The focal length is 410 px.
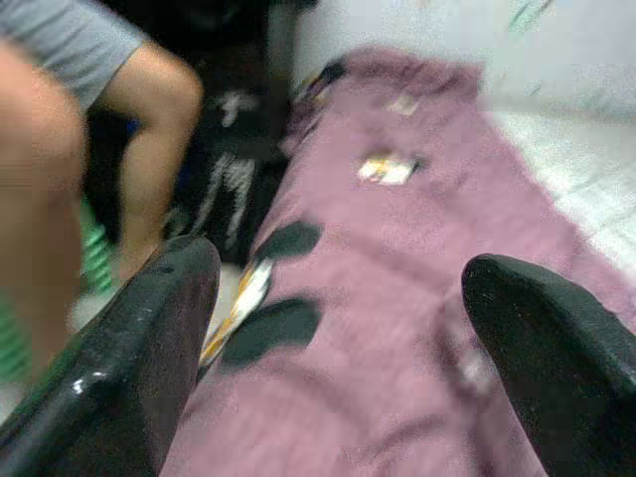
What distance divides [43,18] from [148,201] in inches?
14.22

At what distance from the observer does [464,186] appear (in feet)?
2.18

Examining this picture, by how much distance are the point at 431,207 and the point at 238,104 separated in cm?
70.0

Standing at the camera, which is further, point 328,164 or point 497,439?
point 328,164

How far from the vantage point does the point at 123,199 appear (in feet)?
2.86

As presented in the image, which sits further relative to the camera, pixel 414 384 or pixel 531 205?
pixel 531 205

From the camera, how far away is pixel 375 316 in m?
0.36

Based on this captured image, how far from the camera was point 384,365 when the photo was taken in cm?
30.2

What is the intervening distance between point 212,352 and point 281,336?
3.99 inches

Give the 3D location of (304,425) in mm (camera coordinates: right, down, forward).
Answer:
(-10, 121, 258)

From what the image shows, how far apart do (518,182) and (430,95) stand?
62.3cm

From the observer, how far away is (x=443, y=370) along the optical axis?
0.30m

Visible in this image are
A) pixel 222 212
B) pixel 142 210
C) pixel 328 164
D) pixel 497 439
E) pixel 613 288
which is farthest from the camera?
pixel 222 212

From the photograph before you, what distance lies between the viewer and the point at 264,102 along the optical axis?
3.555 feet

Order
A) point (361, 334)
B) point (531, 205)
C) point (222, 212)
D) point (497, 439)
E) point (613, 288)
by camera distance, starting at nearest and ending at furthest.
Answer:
1. point (497, 439)
2. point (361, 334)
3. point (613, 288)
4. point (531, 205)
5. point (222, 212)

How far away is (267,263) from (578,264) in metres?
0.36

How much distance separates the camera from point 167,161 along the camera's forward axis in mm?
871

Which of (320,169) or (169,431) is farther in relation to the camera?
(320,169)

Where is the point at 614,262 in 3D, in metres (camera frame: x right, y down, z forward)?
(0.391, 0.033, 0.534)

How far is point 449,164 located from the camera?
0.75 metres

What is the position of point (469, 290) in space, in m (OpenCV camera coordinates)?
(0.038, 0.013, 0.102)

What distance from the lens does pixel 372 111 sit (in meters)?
1.02

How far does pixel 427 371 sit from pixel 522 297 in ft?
0.79
